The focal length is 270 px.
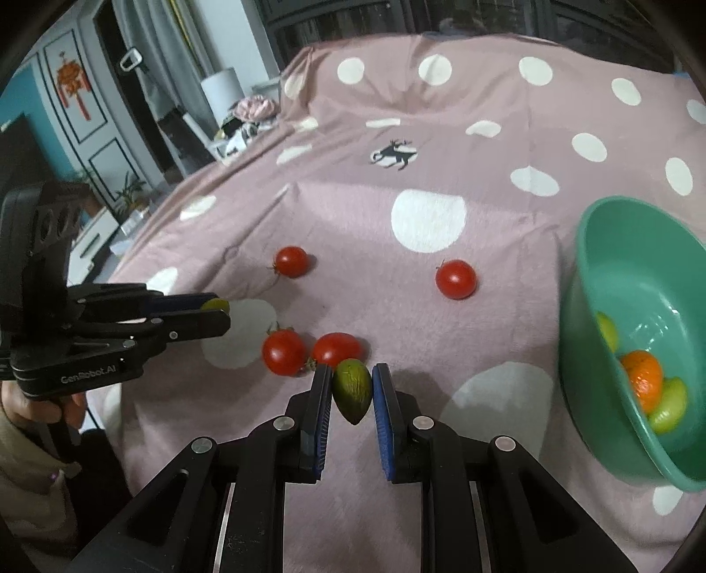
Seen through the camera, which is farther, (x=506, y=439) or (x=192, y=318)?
(x=192, y=318)

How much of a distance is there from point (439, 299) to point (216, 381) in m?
0.179

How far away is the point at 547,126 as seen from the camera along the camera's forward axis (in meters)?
0.303

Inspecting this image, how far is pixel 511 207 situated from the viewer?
0.238 metres

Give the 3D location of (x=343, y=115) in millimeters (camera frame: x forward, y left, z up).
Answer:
(494, 16, 406)

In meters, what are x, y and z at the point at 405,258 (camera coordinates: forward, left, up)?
(0.226, -0.046, 0.037)

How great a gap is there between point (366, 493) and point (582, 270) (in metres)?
0.153

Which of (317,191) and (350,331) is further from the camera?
(317,191)

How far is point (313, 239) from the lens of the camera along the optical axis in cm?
26.2

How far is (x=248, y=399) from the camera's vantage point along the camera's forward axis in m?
0.173

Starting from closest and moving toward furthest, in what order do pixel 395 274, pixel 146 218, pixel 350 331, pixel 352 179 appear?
pixel 350 331 → pixel 395 274 → pixel 352 179 → pixel 146 218

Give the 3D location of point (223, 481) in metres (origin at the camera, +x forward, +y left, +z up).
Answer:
(0.060, 0.037, -0.053)

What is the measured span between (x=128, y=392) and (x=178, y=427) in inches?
2.68

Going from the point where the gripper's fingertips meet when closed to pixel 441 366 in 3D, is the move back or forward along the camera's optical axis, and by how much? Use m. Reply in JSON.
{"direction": "forward", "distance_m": 0.026}

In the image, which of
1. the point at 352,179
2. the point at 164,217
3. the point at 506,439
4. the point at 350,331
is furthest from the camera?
the point at 164,217

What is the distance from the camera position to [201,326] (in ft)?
0.479

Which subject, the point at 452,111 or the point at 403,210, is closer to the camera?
the point at 403,210

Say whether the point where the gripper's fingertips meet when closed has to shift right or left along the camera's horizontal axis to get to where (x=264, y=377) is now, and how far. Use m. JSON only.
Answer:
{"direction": "left", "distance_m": 0.062}

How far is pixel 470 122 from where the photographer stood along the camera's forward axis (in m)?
0.388

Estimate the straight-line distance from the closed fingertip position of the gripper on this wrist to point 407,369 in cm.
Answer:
4.9

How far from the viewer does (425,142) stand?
0.362 meters

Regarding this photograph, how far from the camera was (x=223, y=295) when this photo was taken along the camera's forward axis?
0.748 ft

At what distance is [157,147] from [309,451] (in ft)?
8.880

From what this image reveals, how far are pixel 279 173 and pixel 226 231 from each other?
134 millimetres

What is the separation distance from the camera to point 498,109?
0.350 metres

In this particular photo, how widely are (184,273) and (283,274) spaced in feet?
0.502

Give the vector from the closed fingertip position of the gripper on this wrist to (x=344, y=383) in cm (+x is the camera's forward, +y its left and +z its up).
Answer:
(-1.8, 0.4, 0.2)
